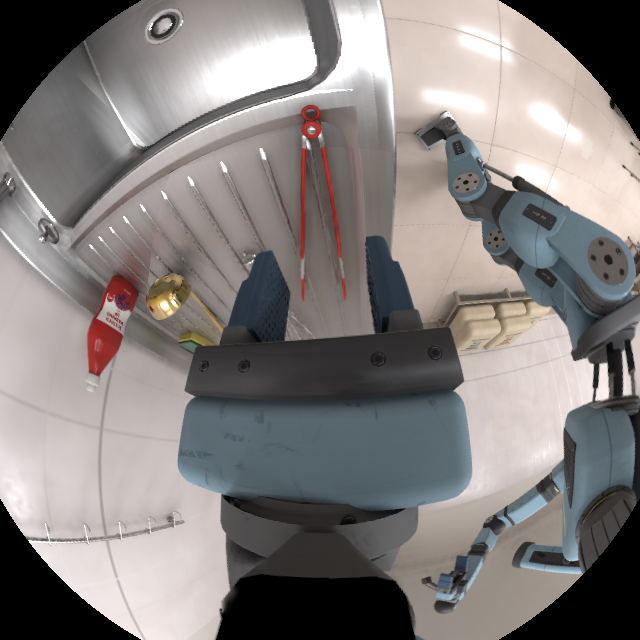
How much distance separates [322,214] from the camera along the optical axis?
23.7 centimetres

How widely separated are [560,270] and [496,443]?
2.309m

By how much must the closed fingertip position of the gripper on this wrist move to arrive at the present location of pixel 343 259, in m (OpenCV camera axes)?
(0.032, -0.056, 0.180)

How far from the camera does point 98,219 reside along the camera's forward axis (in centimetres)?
18.3

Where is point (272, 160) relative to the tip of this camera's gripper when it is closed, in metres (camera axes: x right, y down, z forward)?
(-0.049, -0.128, 0.049)

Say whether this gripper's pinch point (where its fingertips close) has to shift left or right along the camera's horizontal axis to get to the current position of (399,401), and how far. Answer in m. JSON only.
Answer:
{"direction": "right", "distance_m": 0.020}

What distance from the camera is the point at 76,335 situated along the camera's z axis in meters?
0.265

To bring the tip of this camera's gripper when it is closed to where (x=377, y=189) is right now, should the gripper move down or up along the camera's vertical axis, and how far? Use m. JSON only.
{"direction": "up", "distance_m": 0.107}

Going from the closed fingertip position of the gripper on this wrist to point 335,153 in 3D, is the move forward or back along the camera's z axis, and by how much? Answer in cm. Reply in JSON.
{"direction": "forward", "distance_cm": 4.4}

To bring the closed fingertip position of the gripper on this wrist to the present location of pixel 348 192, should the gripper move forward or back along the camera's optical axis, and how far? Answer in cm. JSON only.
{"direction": "forward", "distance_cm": 8.5}

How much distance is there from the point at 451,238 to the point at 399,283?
1.591m

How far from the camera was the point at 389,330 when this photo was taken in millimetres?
81

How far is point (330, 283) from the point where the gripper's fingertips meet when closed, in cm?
23.2

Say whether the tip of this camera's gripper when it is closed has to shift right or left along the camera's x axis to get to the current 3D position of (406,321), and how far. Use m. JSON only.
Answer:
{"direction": "right", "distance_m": 0.028}

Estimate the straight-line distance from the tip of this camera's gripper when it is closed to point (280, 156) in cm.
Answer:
14.3

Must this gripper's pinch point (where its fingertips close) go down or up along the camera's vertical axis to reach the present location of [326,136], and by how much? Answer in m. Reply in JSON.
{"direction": "up", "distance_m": 0.139}

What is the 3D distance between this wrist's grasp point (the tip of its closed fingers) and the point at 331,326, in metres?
0.368

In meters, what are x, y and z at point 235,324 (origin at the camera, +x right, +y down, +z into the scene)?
(-0.036, 0.002, 0.089)

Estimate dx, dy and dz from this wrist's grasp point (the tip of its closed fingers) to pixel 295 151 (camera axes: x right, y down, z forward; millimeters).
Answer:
(-26, -132, 42)

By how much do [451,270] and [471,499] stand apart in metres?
2.301
